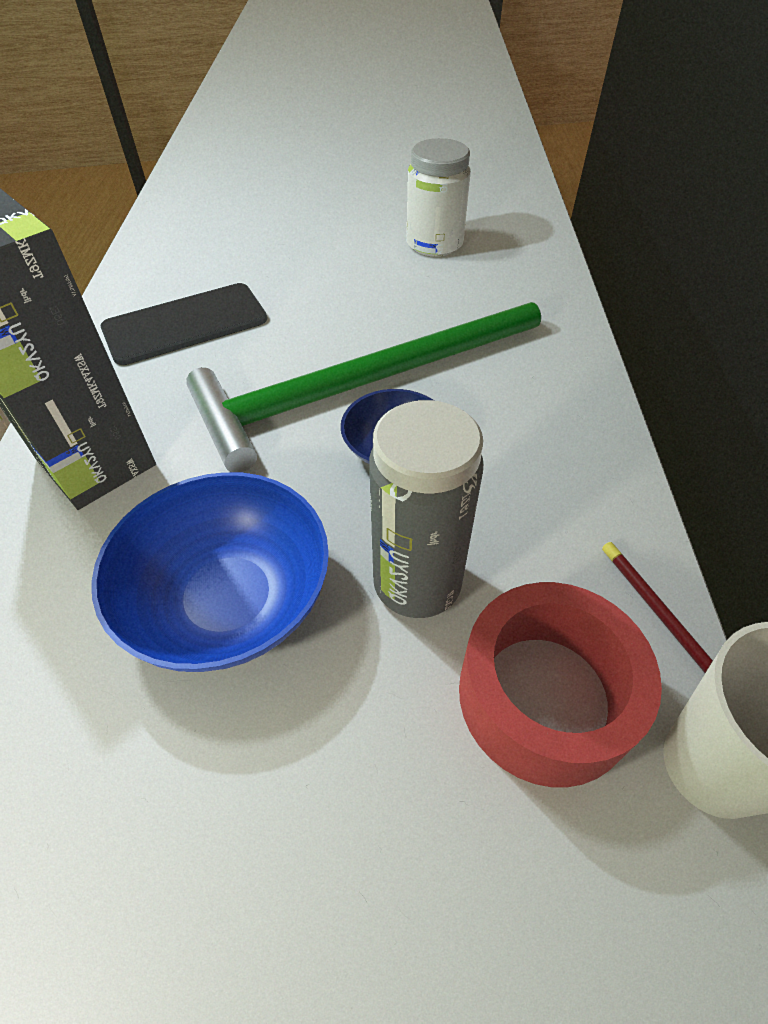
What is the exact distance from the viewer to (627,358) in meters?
1.384

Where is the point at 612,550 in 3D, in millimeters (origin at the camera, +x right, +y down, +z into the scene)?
(163, 27, 429)

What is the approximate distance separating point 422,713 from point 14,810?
0.235 m

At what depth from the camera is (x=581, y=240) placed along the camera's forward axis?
1.722 m

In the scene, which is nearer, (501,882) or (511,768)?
(501,882)

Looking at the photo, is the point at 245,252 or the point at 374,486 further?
the point at 245,252

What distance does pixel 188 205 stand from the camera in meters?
0.771

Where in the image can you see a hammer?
(337, 380)

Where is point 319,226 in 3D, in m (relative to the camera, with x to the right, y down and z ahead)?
(-0.079, -0.349, 0.736)

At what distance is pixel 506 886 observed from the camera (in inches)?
12.23

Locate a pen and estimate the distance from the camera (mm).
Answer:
(658, 607), 401 mm

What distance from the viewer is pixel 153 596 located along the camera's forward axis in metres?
0.406

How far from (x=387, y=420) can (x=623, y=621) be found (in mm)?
181

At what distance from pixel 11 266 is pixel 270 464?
21.8 centimetres

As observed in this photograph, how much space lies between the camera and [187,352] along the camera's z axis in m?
0.585

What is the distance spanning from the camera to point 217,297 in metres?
0.628

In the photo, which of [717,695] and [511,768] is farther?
[511,768]

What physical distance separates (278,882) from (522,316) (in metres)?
0.502

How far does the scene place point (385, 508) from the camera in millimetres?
322
